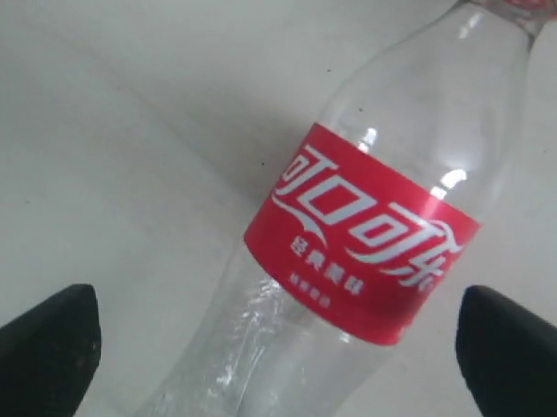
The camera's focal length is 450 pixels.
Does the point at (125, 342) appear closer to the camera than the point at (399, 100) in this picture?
no
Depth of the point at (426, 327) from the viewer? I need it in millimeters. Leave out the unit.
187
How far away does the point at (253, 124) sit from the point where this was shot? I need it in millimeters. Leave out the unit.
198
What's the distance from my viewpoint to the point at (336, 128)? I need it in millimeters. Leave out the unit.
135
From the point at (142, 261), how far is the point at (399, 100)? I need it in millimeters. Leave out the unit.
136
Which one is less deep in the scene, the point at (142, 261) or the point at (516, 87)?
point at (516, 87)
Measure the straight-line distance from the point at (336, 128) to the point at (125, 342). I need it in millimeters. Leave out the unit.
149
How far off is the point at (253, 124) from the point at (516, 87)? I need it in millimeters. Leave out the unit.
105
